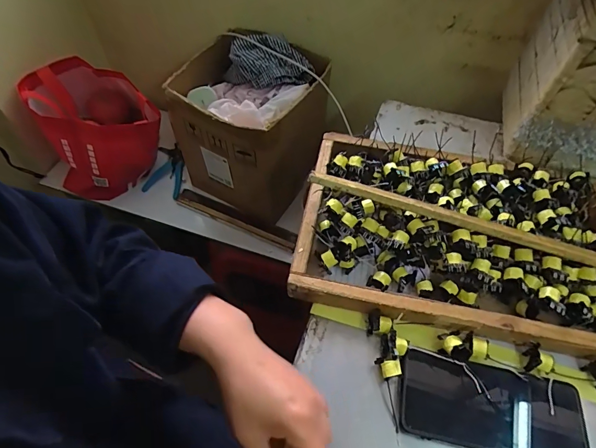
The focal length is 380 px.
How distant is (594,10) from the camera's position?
38.9 centimetres

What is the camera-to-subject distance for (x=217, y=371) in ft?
0.950

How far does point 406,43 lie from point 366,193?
379 mm

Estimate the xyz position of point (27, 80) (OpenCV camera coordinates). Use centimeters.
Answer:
(-52.9, -28.0, 73.7)

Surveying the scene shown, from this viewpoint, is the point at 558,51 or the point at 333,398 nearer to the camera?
the point at 333,398

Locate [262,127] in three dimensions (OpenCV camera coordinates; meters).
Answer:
(-0.053, -0.144, 0.566)

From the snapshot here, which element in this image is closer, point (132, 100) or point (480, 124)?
point (480, 124)

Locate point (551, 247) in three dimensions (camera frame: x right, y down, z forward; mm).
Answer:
(254, 23, 377)

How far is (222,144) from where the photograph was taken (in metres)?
0.631

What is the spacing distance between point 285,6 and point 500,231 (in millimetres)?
677

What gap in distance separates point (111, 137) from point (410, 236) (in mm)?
570

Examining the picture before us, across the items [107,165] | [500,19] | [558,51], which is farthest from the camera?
[107,165]

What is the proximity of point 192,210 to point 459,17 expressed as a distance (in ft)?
1.926

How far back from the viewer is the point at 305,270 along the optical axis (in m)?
0.405

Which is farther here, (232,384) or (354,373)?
(354,373)

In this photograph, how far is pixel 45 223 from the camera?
26.6 centimetres

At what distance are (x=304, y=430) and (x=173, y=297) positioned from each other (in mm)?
144

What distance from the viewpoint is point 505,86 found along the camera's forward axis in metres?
0.640

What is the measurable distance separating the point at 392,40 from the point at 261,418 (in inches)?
24.16

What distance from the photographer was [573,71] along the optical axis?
0.416 metres

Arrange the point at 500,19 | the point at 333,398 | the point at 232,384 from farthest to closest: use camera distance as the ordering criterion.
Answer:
the point at 500,19
the point at 333,398
the point at 232,384

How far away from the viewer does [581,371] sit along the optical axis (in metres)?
0.373

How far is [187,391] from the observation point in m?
0.507
